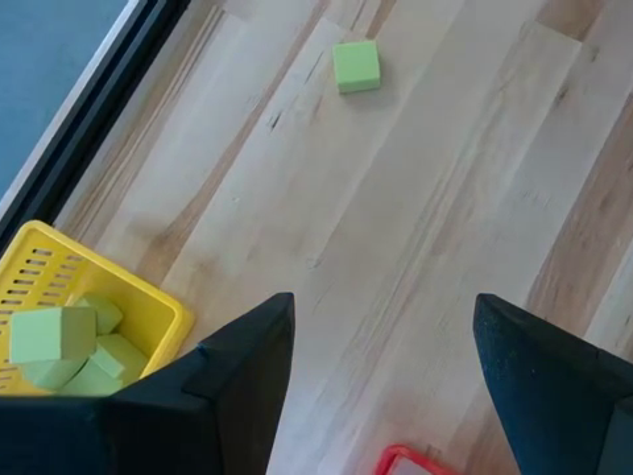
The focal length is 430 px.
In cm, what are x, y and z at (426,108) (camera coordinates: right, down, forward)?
(7.9, -9.2, 30.2)

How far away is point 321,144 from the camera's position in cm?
30.9

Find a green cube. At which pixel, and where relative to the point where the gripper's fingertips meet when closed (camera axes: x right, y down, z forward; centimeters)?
(355, 67), offset (0.8, -13.8, 18.9)

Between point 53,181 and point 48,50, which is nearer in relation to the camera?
point 53,181

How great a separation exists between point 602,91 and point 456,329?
0.647ft

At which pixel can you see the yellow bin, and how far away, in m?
(125, 297), 0.310 m

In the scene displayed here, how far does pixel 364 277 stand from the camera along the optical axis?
0.29m

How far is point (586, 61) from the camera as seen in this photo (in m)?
0.29

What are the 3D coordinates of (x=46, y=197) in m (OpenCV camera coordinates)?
(-0.189, -0.028, 0.315)

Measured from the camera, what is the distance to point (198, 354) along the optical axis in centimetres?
7.4

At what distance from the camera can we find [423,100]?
11.92 inches

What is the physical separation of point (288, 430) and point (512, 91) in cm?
28.2

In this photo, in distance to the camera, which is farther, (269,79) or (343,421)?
(269,79)

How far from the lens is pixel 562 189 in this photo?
28.0 cm

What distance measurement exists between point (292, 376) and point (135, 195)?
6.79 inches

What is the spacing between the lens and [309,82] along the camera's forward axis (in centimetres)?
31.7

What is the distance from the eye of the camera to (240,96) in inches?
12.70

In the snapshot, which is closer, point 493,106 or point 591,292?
point 591,292

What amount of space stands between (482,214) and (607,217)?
8.5cm
